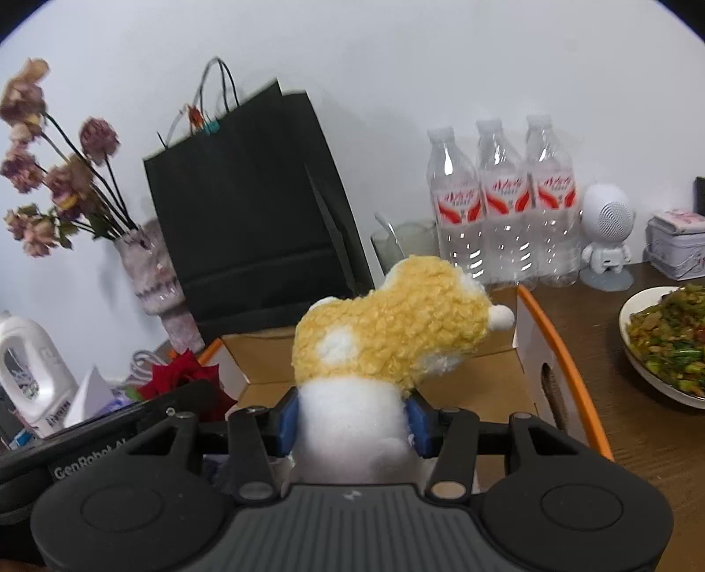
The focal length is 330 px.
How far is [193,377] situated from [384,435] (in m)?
0.127

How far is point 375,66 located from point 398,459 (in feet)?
1.448

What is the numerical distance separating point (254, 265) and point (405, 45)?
0.355 meters

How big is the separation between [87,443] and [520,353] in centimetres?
32.1

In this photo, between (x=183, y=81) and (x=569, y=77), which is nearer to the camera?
(x=569, y=77)

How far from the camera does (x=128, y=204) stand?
52.7 centimetres

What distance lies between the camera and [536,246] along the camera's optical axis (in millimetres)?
364

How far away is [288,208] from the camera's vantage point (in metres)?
0.350

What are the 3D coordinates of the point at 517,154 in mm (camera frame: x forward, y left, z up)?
(327, -199, 197)

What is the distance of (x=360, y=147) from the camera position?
40.2cm

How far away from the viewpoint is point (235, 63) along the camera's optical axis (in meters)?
0.359

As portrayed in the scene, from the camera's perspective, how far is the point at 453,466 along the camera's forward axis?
65 millimetres

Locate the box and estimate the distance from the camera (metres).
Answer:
(498, 383), 0.271 metres

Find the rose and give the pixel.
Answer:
(185,379)

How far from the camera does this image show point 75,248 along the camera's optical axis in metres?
0.649

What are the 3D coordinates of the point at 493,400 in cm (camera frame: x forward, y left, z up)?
(25.8, -12.0, -7.2)

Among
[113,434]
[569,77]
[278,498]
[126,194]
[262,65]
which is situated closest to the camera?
[278,498]

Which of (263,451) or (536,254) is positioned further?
(536,254)

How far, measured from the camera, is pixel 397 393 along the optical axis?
0.402 feet
